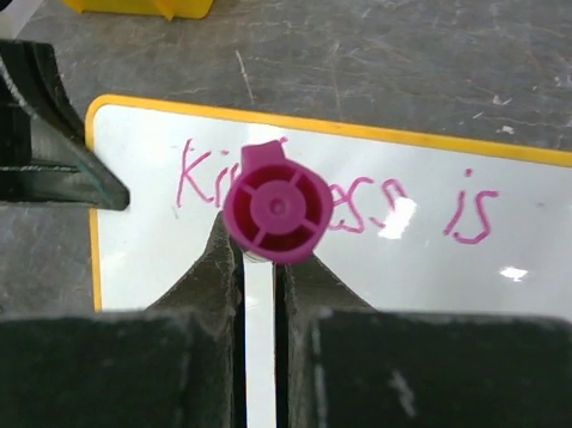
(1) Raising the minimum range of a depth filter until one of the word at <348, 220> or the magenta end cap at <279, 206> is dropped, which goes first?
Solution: the magenta end cap
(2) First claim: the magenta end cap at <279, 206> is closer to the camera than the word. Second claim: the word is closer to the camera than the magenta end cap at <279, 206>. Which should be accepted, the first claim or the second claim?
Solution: the first claim
